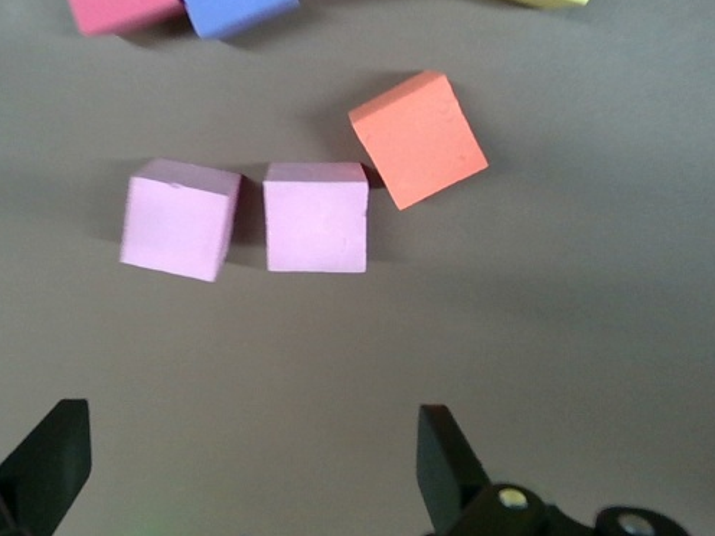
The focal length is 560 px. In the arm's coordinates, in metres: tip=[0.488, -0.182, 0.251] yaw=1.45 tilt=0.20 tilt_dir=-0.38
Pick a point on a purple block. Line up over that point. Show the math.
Purple block: pixel (316, 201)
Spot straight below the gripper: (288, 233)
Gap right in the picture ≈ 0.018 m
Gap up in the picture ≈ 0.021 m
Picture right, in the arm's axes = (cos(yaw), sin(yaw)) = (cos(1.45), sin(1.45)) = (0.121, 0.993)
Picture up, in the arm's axes = (-sin(yaw), cos(yaw)) = (-0.993, 0.121)
Move = gap right · picture right + gap up · picture up = 0.018 · (0.121, 0.993) + 0.021 · (-0.993, 0.121) = (-0.019, 0.020) m
New position = tip + move = (0.488, -0.182) + (-0.019, 0.020) = (0.469, -0.162) m
Distance to move = √((-0.019)² + 0.020²) = 0.028 m
Lined up before the move (within 0.02 m)? 0.028 ≥ 0.02, so no
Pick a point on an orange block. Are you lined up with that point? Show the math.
Orange block: pixel (415, 134)
Spot straight below the gripper: (288, 233)
Gap right in the picture ≈ 0.076 m
Gap up in the picture ≈ 0.062 m
Picture right, in the arm's axes = (cos(yaw), sin(yaw)) = (cos(1.45), sin(1.45)) = (0.121, 0.993)
Picture up, in the arm's axes = (-sin(yaw), cos(yaw)) = (-0.993, 0.121)
Move = gap right · picture right + gap up · picture up = 0.076 · (0.121, 0.993) + 0.062 · (-0.993, 0.121) = (-0.052, 0.083) m
New position = tip + move = (0.488, -0.182) + (-0.052, 0.083) = (0.436, -0.099) m
Distance to move = √((-0.052)² + 0.083²) = 0.098 m
Lined up (within 0.02 m)? 0.098 ≥ 0.02, so no
